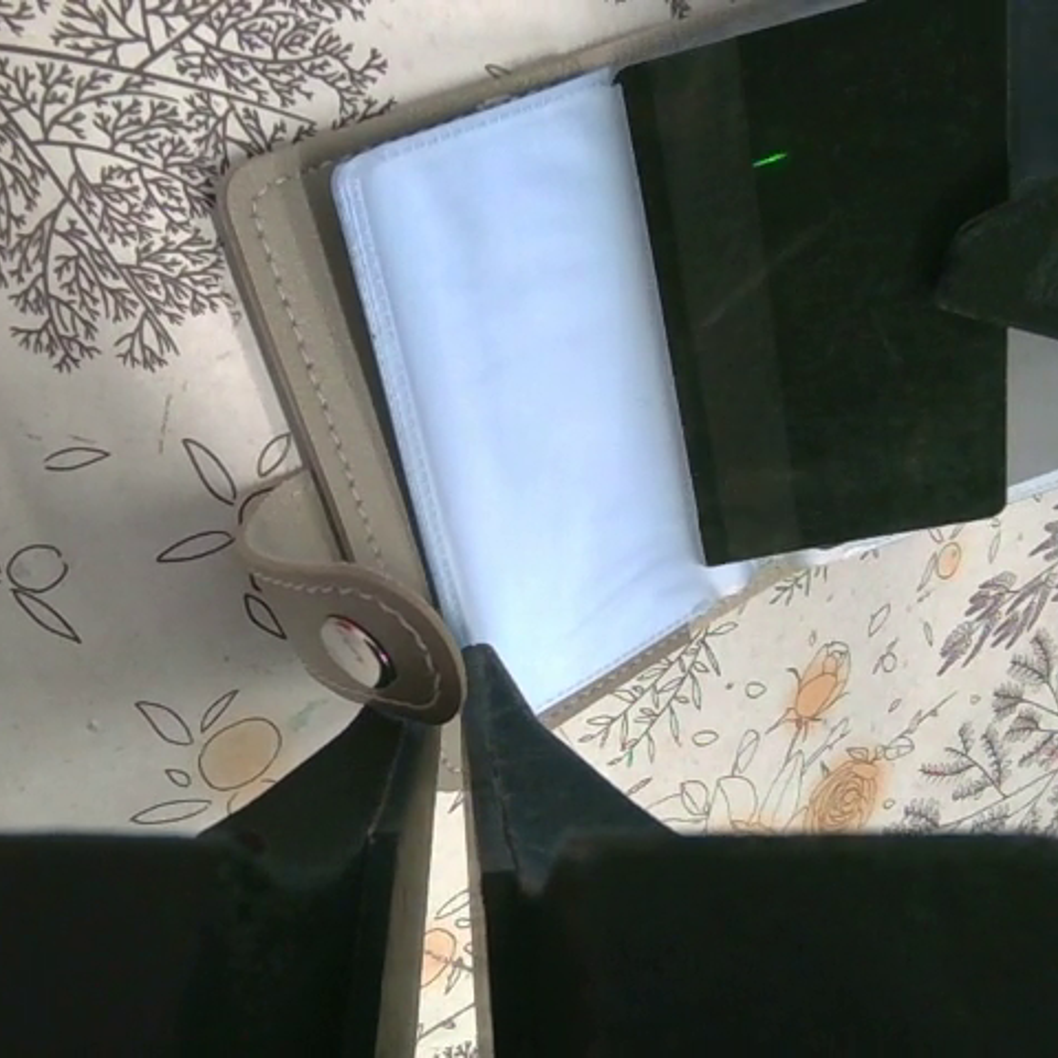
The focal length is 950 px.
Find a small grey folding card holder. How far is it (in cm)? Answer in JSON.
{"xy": [437, 236], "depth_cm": 13.0}
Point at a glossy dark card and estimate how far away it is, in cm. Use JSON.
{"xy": [814, 126], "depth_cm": 14.0}
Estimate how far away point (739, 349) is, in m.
0.15
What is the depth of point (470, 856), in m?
0.07
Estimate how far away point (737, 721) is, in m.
0.20
